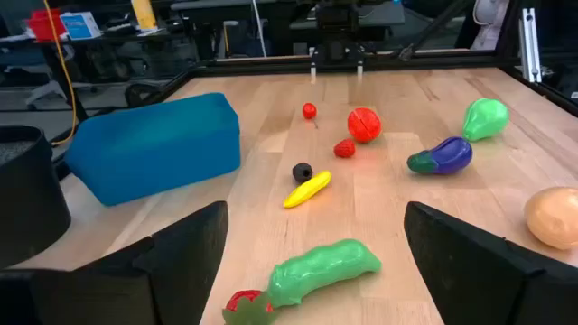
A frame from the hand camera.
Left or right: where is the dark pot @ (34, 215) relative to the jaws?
Left
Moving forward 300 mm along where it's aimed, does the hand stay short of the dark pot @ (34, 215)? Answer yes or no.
No
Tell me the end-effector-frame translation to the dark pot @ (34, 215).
Left: 246 mm, down: 78 mm, forward: 136 mm
